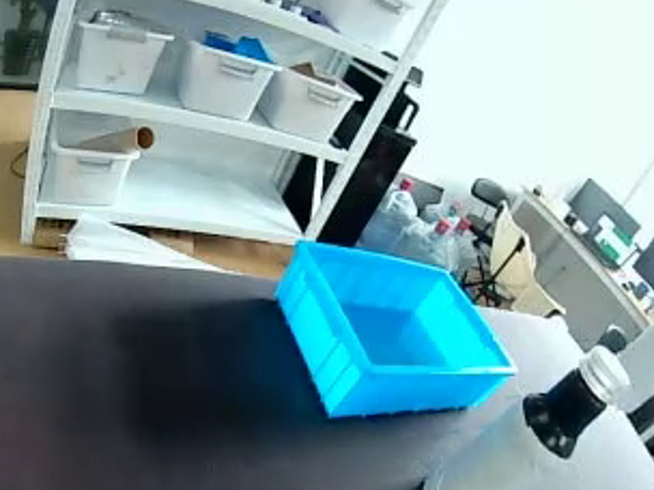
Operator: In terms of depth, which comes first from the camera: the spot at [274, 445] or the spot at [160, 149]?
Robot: The spot at [274, 445] is closer to the camera.
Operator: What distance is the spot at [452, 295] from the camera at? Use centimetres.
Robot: The spot at [452, 295] sits about 54.9 centimetres away.
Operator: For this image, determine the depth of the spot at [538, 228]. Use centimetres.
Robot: Estimated at 260.9 centimetres.
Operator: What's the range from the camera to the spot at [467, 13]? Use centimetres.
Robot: I'd estimate 202.4 centimetres.
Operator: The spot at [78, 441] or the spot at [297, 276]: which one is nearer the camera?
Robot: It looks like the spot at [78, 441] is nearer.
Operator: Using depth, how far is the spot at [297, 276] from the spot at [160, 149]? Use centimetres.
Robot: approx 164.8 centimetres
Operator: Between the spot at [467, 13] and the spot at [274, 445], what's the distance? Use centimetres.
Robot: The distance is about 231.2 centimetres.
